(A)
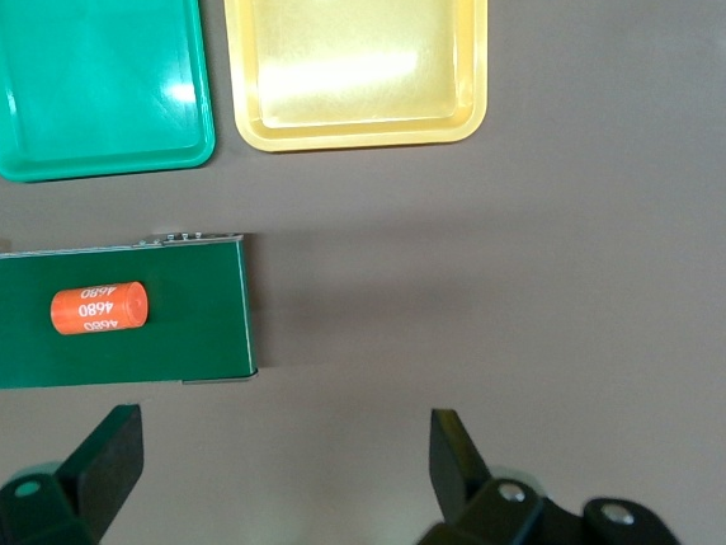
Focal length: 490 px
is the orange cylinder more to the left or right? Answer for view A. left
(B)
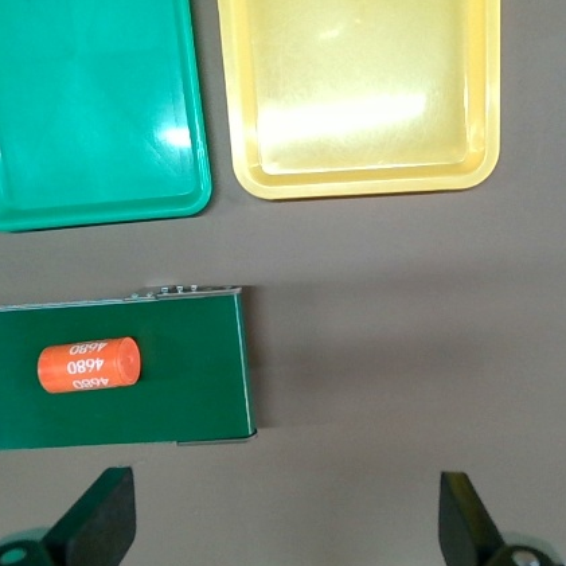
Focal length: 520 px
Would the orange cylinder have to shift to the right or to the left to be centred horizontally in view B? right
